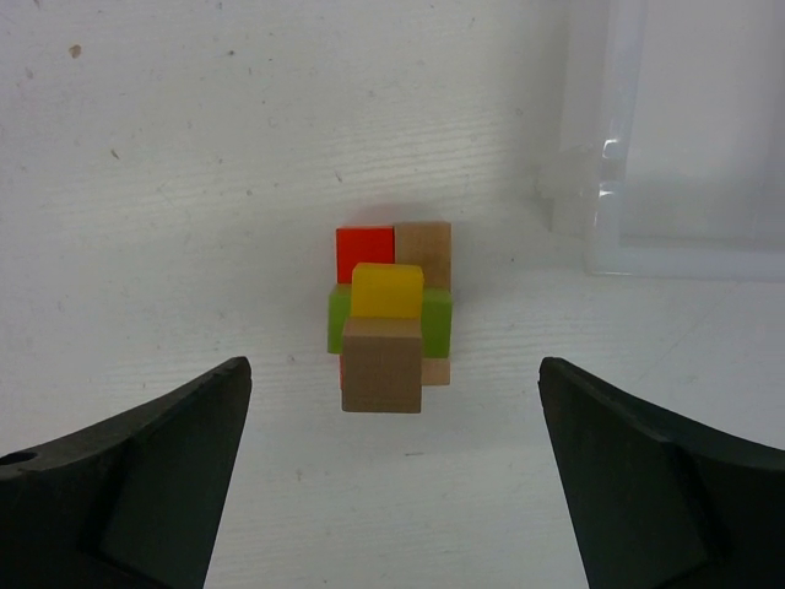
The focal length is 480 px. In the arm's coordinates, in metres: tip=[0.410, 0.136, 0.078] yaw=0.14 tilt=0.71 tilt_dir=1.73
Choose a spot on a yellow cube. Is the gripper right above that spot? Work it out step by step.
Yellow cube: pixel (385, 288)
Spot straight below the gripper: (397, 360)
Offset right in the picture ≈ -0.004 m
Offset up in the picture ≈ 0.019 m
Picture right, in the arm's axes = (cos(yaw), sin(yaw)) = (cos(0.14), sin(0.14)) = (0.990, 0.140)
Picture up, in the arm's axes = (-sin(yaw), cos(yaw)) = (-0.140, 0.990)
Move = offset right * picture right + offset up * picture up = -0.004 * (0.990, 0.140) + 0.019 * (-0.140, 0.990) = (-0.007, 0.018) m
Goal = tip + move = (0.410, 0.136) + (-0.007, 0.018) = (0.403, 0.154) m
Length of the move = sqrt((-0.007)^2 + 0.018^2) = 0.019 m
Lined up (within 0.02 m)? 0.019 < 0.02, so yes
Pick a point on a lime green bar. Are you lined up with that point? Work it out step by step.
Lime green bar: pixel (437, 300)
Spot straight below the gripper: (397, 360)
Offset right in the picture ≈ 0.015 m
Offset up in the picture ≈ 0.011 m
Picture right, in the arm's axes = (cos(yaw), sin(yaw)) = (cos(0.14), sin(0.14)) = (0.990, 0.140)
Picture up, in the arm's axes = (-sin(yaw), cos(yaw)) = (-0.140, 0.990)
Move = offset right * picture right + offset up * picture up = 0.015 * (0.990, 0.140) + 0.011 * (-0.140, 0.990) = (0.013, 0.013) m
Goal = tip + move = (0.410, 0.136) + (0.013, 0.013) = (0.423, 0.149) m
Length of the move = sqrt(0.013^2 + 0.013^2) = 0.018 m
Lined up (within 0.02 m)? 0.018 < 0.02, so yes
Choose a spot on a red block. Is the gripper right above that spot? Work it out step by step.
Red block: pixel (358, 244)
Spot straight below the gripper: (397, 360)
Offset right in the picture ≈ -0.019 m
Offset up in the picture ≈ 0.032 m
Picture right, in the arm's axes = (cos(yaw), sin(yaw)) = (cos(0.14), sin(0.14)) = (0.990, 0.140)
Picture up, in the arm's axes = (-sin(yaw), cos(yaw)) = (-0.140, 0.990)
Move = offset right * picture right + offset up * picture up = -0.019 * (0.990, 0.140) + 0.032 * (-0.140, 0.990) = (-0.023, 0.029) m
Goal = tip + move = (0.410, 0.136) + (-0.023, 0.029) = (0.387, 0.165) m
Length of the move = sqrt((-0.023)^2 + 0.029^2) = 0.037 m
Lined up (within 0.02 m)? 0.037 >= 0.02, so no
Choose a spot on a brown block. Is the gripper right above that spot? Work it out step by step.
Brown block: pixel (423, 244)
Spot straight below the gripper: (397, 360)
Offset right in the picture ≈ 0.010 m
Offset up in the picture ≈ 0.032 m
Picture right, in the arm's axes = (cos(yaw), sin(yaw)) = (cos(0.14), sin(0.14)) = (0.990, 0.140)
Picture up, in the arm's axes = (-sin(yaw), cos(yaw)) = (-0.140, 0.990)
Move = offset right * picture right + offset up * picture up = 0.010 * (0.990, 0.140) + 0.032 * (-0.140, 0.990) = (0.005, 0.033) m
Goal = tip + move = (0.410, 0.136) + (0.005, 0.033) = (0.415, 0.169) m
Length of the move = sqrt(0.005^2 + 0.033^2) = 0.033 m
Lined up (within 0.02 m)? 0.033 >= 0.02, so no
